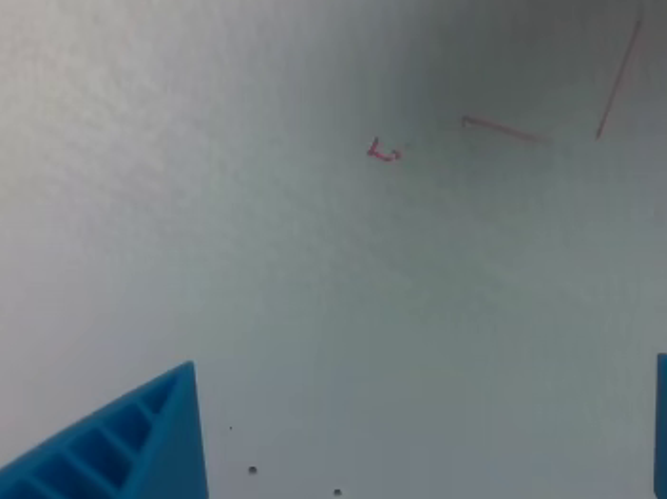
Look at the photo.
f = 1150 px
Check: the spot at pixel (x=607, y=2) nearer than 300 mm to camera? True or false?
false
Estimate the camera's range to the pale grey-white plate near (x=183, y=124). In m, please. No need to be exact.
0.43
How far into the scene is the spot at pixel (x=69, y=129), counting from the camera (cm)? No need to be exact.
43
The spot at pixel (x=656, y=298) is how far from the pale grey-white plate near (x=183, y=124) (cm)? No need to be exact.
19
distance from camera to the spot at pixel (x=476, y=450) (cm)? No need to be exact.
47
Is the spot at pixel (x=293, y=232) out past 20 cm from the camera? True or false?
true
